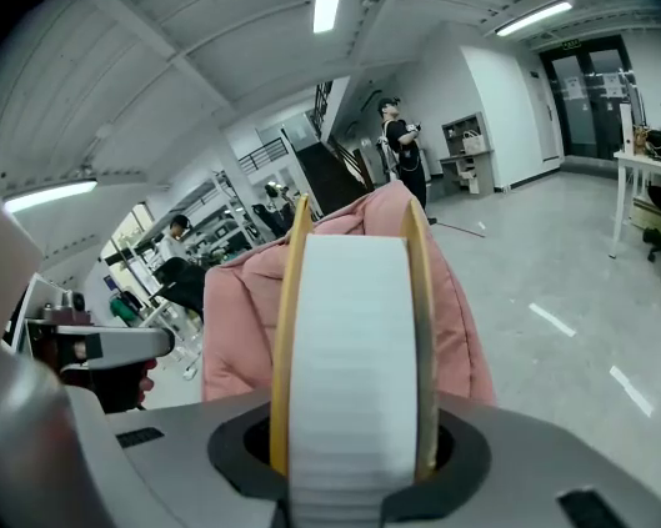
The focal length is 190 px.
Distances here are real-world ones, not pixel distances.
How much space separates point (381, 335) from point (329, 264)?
0.04m

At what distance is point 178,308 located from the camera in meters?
2.67

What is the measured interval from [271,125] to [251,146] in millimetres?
698

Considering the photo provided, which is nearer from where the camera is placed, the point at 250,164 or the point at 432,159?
the point at 432,159

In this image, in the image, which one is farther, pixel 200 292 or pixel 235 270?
pixel 200 292

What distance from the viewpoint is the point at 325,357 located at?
71 millimetres

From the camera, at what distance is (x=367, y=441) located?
0.06 meters

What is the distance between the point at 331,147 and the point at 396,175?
325.1cm

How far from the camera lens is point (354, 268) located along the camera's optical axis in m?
0.09

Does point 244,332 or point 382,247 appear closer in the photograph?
point 382,247

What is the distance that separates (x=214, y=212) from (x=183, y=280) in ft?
5.35

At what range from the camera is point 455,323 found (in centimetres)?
22.8

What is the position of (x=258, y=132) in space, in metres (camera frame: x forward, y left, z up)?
(4.120, 1.802, 3.214)

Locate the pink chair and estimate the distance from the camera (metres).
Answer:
(457,311), 0.233 metres

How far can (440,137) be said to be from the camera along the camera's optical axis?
285.3 centimetres

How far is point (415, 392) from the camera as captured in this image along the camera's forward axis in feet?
0.20

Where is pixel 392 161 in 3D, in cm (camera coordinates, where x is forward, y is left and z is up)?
(203.0, -70.2, 122.1)

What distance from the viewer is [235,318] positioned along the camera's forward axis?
19.54 inches
